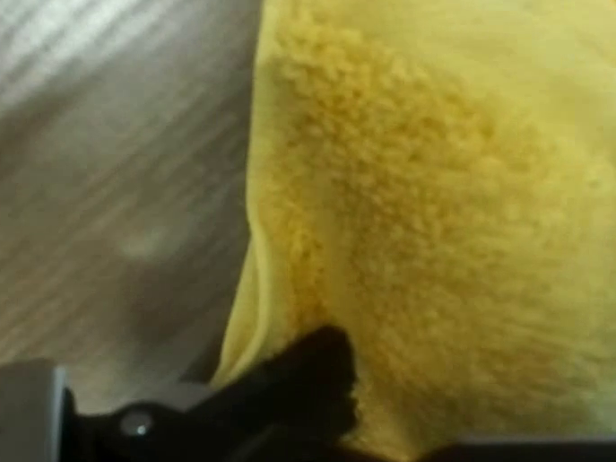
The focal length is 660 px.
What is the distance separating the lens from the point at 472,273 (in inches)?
5.01

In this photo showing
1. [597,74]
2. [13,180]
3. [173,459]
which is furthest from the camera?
[13,180]

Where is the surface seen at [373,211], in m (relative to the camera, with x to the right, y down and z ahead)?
(0.013, -0.004, 0.129)

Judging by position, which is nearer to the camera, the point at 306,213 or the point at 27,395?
the point at 27,395

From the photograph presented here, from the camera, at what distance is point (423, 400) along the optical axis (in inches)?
5.39

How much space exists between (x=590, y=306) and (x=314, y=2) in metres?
0.08

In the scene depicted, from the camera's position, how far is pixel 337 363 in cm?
12.8

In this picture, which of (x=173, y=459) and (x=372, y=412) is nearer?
(x=173, y=459)

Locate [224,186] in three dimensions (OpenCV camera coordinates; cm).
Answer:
(-1.7, -0.9, 13.7)

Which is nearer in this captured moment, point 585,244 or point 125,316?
point 585,244

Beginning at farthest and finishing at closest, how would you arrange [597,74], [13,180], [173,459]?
[13,180] → [597,74] → [173,459]

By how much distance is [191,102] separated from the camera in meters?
0.13

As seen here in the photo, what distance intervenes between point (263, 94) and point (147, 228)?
1.48 inches

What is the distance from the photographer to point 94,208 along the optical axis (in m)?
0.14

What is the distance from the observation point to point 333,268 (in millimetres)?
135

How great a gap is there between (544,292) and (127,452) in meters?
0.08

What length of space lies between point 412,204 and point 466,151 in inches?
0.57

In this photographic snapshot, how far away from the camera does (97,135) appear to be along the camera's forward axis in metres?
0.13

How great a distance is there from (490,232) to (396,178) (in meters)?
0.02

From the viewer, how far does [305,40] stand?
0.406 feet

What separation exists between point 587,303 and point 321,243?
0.05m

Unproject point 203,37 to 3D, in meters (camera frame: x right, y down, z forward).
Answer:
(-0.020, -0.037, 0.126)

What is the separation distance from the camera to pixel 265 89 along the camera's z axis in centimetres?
12.7
